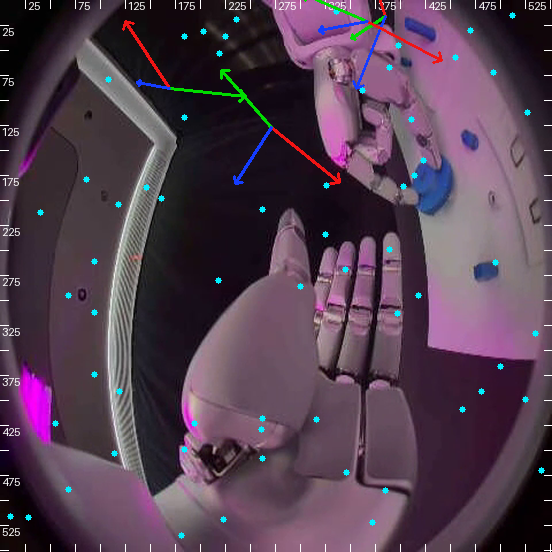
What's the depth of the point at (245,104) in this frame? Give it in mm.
About 892 mm.

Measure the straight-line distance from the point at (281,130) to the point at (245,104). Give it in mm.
About 504 mm.

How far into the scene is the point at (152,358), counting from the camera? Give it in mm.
About 754 mm.

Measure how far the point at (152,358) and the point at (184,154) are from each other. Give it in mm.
About 1303 mm.

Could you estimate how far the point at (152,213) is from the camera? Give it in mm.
About 1053 mm.

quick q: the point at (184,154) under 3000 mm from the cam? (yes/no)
Yes.

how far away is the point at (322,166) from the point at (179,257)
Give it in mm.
About 838 mm.

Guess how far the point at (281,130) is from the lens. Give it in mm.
About 724 mm.

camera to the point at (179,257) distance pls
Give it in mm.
About 801 mm.

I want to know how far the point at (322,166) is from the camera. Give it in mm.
About 593 mm.

